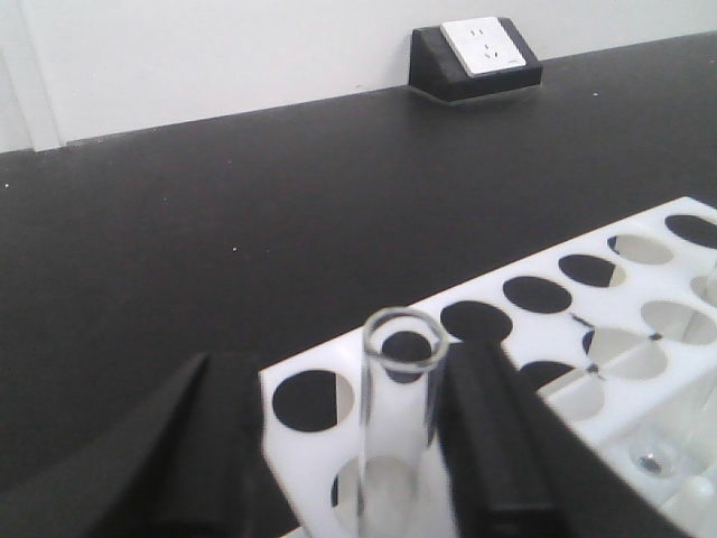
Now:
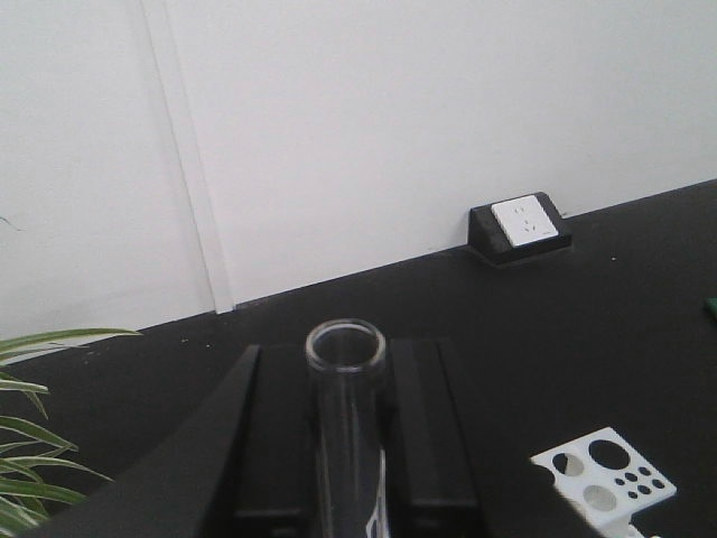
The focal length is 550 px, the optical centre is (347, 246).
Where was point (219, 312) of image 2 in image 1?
[37, 149]
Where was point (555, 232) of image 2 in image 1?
[522, 61]
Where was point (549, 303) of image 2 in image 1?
[522, 135]
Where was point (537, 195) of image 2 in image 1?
[498, 18]
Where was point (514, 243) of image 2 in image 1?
[471, 71]
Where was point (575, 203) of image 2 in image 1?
[540, 45]
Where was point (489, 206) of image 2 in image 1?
[437, 26]
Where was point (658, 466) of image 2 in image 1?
out of view
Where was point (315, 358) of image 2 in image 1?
on the gripper
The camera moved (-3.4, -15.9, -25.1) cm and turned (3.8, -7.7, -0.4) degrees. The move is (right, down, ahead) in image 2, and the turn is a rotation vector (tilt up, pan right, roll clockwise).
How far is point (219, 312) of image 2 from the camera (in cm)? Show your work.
Match in image 1: (37, 149)
Lens distortion: small
Corrected for the turn = (37, 149) rotated by (-3.8, 7.7, 0.4) degrees = (131, 189)
Shift in y = 189 − 312 = -123 px
Pixels from centre = 189 − 246 = -57 px
Depth = (focal length × move down − pixels from centre × move ahead) / shift = (550 × (-15.9) − (-57) × (-25.1)) / (-123) = (-8745 − 1430.7) / (-123) = -10175.7 / (-123) = 82.7 cm
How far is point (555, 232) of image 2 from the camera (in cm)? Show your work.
Match in image 1: (522, 61)
Lens distortion: small
Corrected for the turn = (522, 61) rotated by (-3.8, 7.7, 0.4) degrees = (604, 94)
Shift in y = 94 − 232 = -138 px
Pixels from centre = 94 − 246 = -152 px
Depth = (focal length × move down − pixels from centre × move ahead) / shift = (550 × (-15.9) − (-152) × (-25.1)) / (-138) = (-8745 − 3815.2) / (-138) = -12560.2 / (-138) = 91.0 cm
